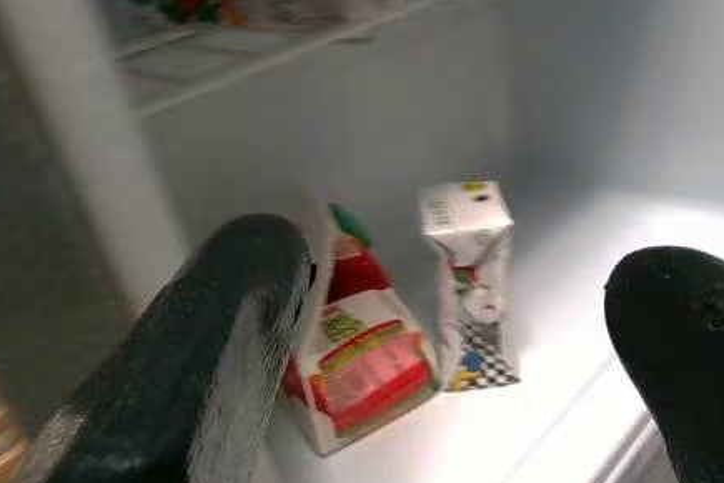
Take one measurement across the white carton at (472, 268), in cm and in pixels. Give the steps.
True size: about 11.0 cm
Edges: (461, 181), (487, 388)
Size in pixels = sqrt((487 - 461)^2 + (388 - 181)^2) = 209 px
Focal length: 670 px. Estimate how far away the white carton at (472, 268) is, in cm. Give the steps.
Distance = focal length * true size / size in pixels = 670 * 11.0 / 209 = 35.3 cm
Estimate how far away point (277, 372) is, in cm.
8.9
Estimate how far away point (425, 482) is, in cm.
31.5
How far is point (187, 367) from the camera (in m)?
0.06
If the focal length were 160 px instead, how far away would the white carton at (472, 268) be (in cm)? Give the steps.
Distance = focal length * true size / size in pixels = 160 * 11.0 / 209 = 8.4 cm
